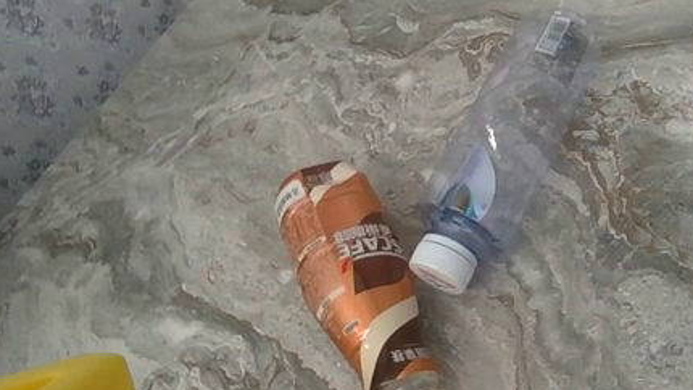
<question>How wide is the white cap seen at column 440, row 260, for grasping purposes? [millimeters] Format: JSON</question>
<answer>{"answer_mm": 32}</answer>
<question>Distance of the brown bottle from the lens? [millimeters] Format: JSON</question>
<answer>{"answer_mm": 311}</answer>
